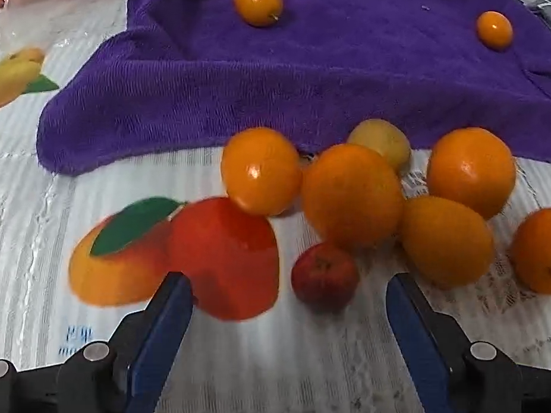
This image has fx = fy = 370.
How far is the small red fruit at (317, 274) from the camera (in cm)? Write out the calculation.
Real span ≈ 2.3 cm
Opposite edges: (294, 263), (355, 293)
Span in pixels = sqrt((355 - 294)^2 + (293 - 263)^2) = 68 px
Distance from the camera = focal length * real span / span in pixels = 370 * 2.3 / 68 = 12.5 cm
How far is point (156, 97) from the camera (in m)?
0.145
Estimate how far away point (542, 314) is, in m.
0.129
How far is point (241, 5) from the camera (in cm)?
21.4
